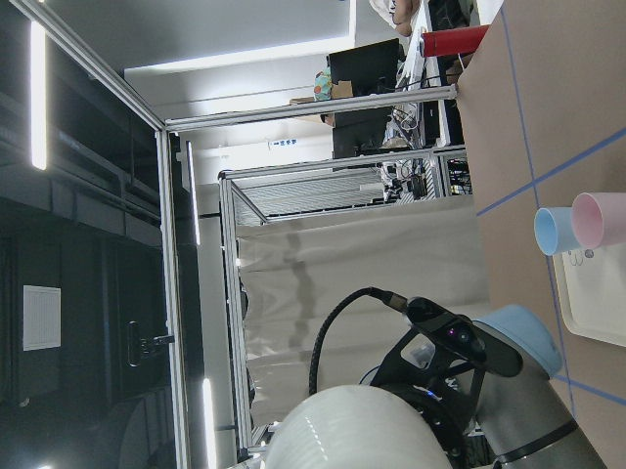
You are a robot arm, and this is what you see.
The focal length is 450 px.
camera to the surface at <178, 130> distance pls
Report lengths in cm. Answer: roughly 140.4 centimetres
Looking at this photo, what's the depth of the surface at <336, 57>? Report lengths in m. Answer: roughly 2.091 metres
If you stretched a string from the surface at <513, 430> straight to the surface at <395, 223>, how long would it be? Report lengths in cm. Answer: roughly 153.5 centimetres
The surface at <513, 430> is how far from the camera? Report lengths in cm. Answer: roughly 39.1 centimetres
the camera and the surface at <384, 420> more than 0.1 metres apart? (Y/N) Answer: Y
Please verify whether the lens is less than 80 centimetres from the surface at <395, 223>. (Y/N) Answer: N
